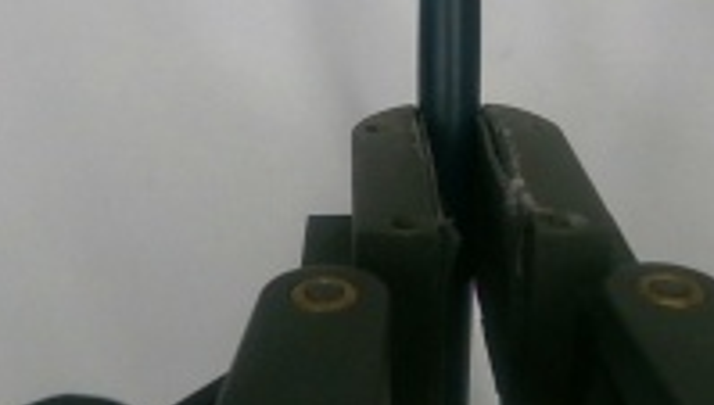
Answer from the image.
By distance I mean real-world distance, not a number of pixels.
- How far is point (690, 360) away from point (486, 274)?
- The estimated distance from point (486, 274) to point (690, 360) is 0.031 m.
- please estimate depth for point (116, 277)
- From where the picture was taken, point (116, 277) is about 0.156 m away.
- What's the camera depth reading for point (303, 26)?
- Along the camera's viewing axis, point (303, 26) is 0.160 m out.
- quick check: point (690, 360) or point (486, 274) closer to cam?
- Of point (486, 274) and point (690, 360), the one nearer the lens is point (690, 360).
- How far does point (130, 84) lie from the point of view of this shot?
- The range from the camera to point (130, 84) is 0.162 m.
